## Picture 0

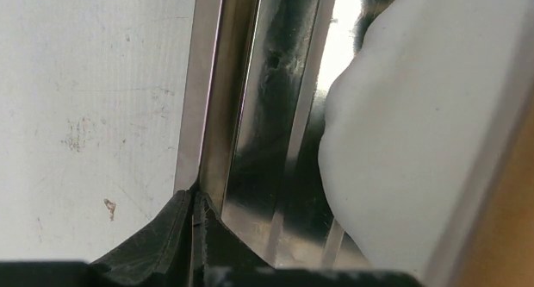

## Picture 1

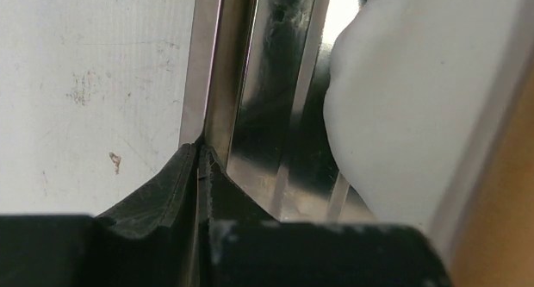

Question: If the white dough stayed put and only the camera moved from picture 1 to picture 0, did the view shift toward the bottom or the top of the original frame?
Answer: the top

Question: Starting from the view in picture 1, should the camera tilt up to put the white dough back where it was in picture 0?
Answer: yes

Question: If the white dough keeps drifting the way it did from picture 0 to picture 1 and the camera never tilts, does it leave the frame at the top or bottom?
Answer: top

